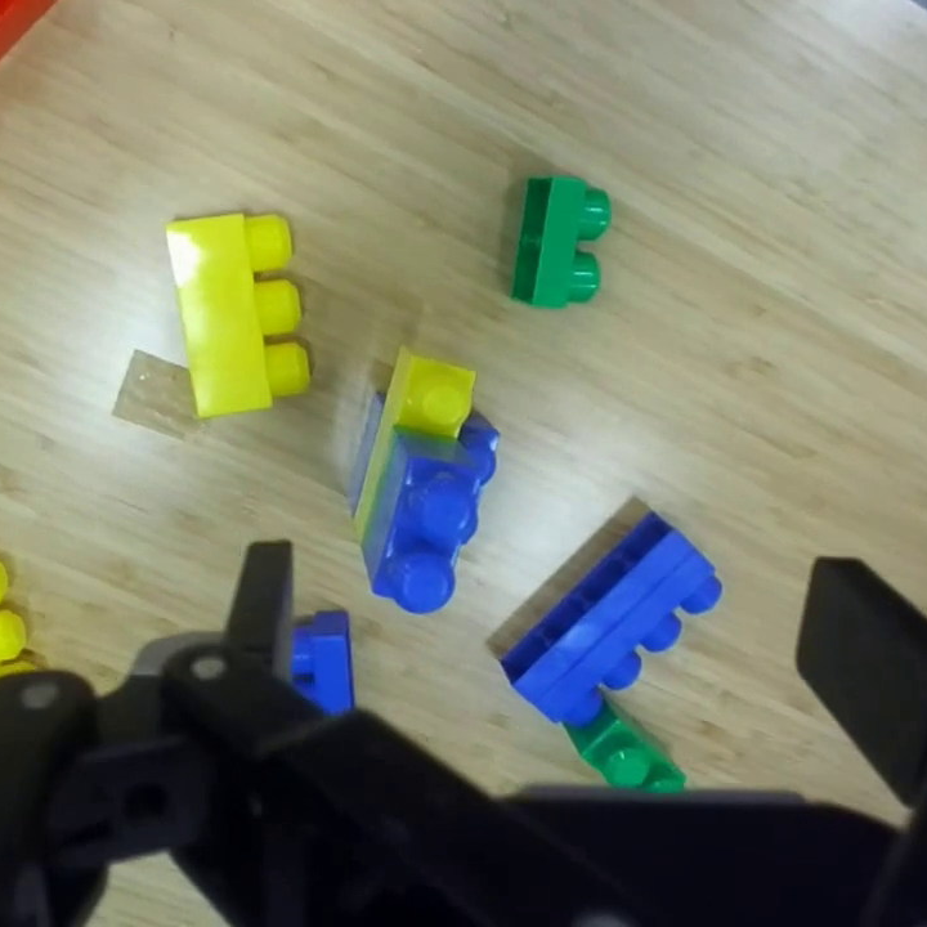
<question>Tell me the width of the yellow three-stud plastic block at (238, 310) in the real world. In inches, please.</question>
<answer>2.3</answer>
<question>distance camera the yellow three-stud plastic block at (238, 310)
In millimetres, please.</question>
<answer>460</answer>
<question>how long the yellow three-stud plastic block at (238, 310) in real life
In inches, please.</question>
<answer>3.7</answer>
